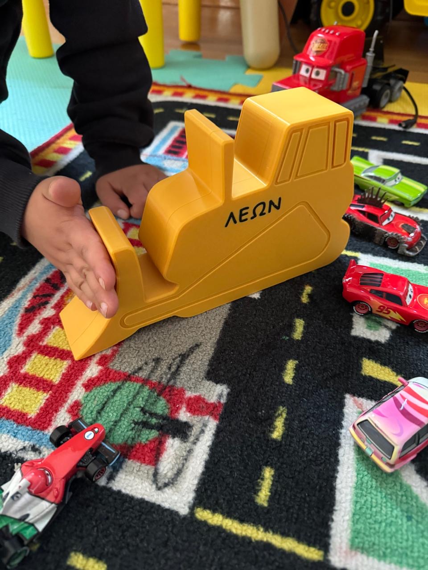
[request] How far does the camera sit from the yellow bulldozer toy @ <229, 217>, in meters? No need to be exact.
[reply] 0.34 meters
